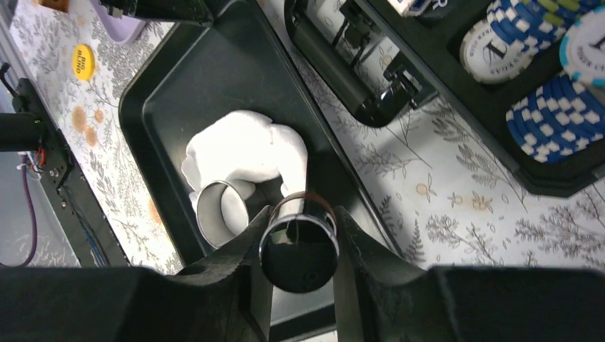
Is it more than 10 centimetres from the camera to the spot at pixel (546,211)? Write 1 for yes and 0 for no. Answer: 1
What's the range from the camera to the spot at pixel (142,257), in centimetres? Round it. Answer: 44 centimetres
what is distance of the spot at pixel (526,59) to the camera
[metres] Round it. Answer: 0.17 metres
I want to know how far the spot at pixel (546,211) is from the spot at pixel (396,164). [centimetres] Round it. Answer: 11 centimetres
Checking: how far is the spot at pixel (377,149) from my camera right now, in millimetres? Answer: 259 millimetres
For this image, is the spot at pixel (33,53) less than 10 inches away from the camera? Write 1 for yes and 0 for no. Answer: 0
